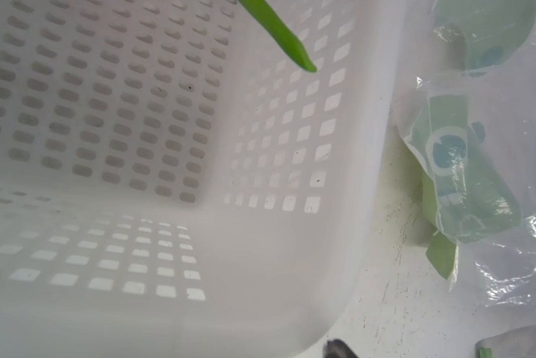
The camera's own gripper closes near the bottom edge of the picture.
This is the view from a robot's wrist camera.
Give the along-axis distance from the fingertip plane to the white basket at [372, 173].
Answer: 3.3 centimeters
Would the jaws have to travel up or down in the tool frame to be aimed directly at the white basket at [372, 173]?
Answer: Up
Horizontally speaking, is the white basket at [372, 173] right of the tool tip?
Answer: Yes
